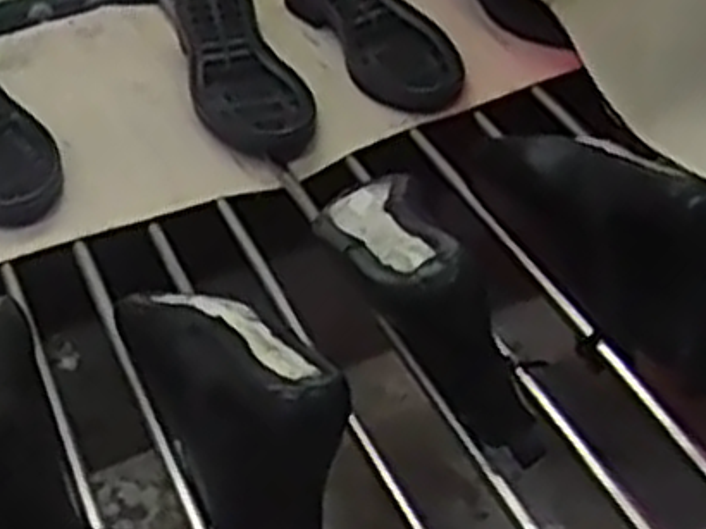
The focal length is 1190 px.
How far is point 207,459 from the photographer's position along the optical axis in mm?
708

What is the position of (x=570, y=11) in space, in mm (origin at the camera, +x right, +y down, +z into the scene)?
(162, -188, 905)

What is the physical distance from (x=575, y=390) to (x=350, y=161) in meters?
0.26

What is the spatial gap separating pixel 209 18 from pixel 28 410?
503mm

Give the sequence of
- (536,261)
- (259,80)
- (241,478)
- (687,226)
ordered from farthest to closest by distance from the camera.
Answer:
(259,80) > (536,261) > (687,226) > (241,478)

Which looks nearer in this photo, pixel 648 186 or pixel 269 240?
pixel 648 186

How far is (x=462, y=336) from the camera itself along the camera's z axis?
2.360 feet

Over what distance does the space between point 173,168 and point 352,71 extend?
0.639 ft

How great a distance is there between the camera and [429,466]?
91.1 cm

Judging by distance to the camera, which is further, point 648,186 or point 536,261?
point 536,261

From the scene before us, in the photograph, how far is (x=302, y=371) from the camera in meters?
0.66

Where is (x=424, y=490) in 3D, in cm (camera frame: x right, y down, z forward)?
(5.5, 17.4, 91.5)

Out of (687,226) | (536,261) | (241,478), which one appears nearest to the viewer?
(241,478)

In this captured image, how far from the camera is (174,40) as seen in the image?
1102 mm

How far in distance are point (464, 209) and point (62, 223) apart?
30.7 centimetres

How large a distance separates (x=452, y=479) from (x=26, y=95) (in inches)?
20.88

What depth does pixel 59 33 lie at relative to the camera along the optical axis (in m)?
1.12

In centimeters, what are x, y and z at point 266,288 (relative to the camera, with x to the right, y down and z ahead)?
(-6.3, 1.8, 86.6)

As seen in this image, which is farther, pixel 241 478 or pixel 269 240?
pixel 269 240

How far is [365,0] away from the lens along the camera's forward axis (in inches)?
43.78

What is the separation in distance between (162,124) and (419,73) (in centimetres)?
22.3

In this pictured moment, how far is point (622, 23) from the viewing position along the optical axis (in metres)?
0.83

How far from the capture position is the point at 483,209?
90.7 cm
